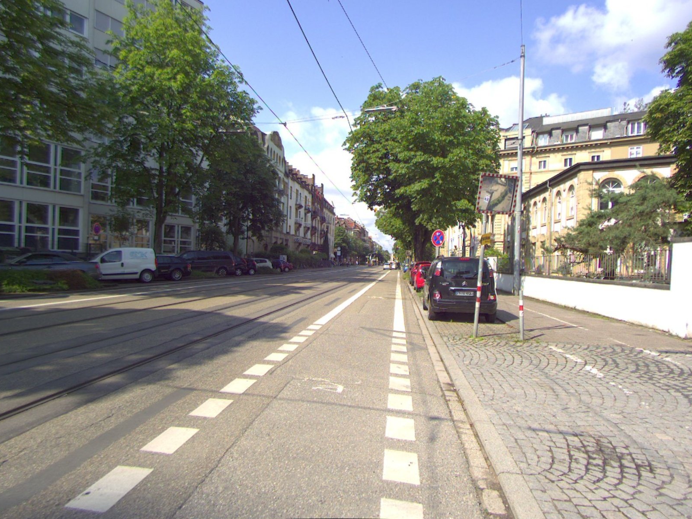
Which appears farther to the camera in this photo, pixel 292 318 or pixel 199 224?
pixel 199 224

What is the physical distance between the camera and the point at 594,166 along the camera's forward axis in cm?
2805

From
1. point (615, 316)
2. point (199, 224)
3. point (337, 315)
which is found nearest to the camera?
point (337, 315)

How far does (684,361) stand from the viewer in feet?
20.5

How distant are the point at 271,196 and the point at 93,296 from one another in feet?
92.7

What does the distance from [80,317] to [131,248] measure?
13716 millimetres

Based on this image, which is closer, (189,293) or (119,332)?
(119,332)

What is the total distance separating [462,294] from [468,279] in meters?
0.39

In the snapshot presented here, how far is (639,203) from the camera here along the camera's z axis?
2087 centimetres

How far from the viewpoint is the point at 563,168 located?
3133 centimetres

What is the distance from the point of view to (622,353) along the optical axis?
262 inches

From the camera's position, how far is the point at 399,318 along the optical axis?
9.79 metres

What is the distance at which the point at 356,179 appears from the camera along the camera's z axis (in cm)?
4077

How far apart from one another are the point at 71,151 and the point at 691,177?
31950 mm

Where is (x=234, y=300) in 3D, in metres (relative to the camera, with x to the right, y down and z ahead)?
(-3.01, 1.06, 11.45)

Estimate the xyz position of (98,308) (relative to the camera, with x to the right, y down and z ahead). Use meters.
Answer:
(-5.27, 1.00, 8.96)

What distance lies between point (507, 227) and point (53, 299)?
44811 millimetres

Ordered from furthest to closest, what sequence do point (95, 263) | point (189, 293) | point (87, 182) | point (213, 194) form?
1. point (213, 194)
2. point (87, 182)
3. point (95, 263)
4. point (189, 293)

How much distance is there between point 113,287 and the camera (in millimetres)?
13615

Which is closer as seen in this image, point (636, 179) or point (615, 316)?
point (615, 316)

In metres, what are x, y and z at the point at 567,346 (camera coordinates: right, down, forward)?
(3.66, 1.39, 7.10)

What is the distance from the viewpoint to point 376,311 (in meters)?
10.6

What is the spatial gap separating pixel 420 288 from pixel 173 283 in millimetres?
9851
